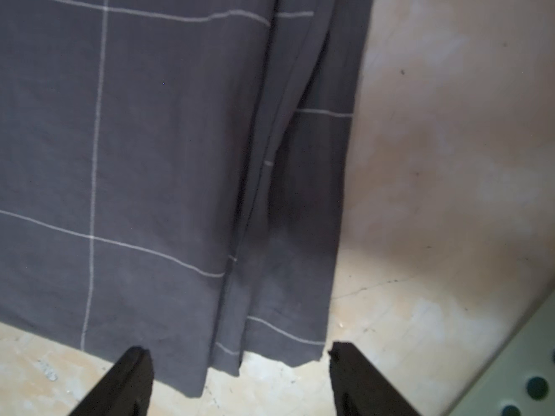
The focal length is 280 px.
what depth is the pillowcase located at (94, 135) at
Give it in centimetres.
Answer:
Roughly 11.6 cm.
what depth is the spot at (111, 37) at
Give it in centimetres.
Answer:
Roughly 10.9 cm.
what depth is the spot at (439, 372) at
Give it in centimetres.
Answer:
Roughly 14.8 cm.
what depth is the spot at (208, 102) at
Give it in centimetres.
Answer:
Roughly 11.0 cm.
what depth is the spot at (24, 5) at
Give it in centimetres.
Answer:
Roughly 10.7 cm.
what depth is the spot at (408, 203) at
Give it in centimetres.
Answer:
Roughly 13.5 cm.
